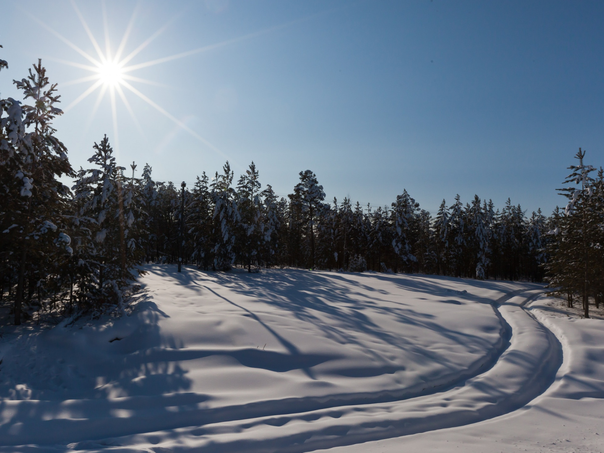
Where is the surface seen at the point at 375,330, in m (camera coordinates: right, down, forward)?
(2.87, 4.17, 14.99)

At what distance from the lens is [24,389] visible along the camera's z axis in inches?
373

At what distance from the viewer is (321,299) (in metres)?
22.3

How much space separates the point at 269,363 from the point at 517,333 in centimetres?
1221

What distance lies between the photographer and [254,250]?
3694 cm

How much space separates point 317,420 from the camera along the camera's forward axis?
766 centimetres

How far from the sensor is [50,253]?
1363 centimetres

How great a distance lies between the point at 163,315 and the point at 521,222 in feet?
241

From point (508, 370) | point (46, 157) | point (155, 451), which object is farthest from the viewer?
point (46, 157)

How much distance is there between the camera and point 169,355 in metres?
11.1

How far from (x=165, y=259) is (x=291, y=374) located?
46221 mm

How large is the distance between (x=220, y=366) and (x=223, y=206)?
26.8m

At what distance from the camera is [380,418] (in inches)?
307

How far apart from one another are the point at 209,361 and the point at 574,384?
34.0 feet

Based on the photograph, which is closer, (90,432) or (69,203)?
(90,432)

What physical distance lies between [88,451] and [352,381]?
21.0ft

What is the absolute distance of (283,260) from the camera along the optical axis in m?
61.2

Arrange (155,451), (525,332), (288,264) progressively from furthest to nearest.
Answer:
(288,264) > (525,332) > (155,451)

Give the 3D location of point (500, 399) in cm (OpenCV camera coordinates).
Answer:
(480, 423, 943)

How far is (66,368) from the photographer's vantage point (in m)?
10.7

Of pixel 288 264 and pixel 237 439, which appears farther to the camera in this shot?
pixel 288 264

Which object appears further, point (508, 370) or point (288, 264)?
point (288, 264)

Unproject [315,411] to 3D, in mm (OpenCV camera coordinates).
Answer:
(273, 4044, 8104)
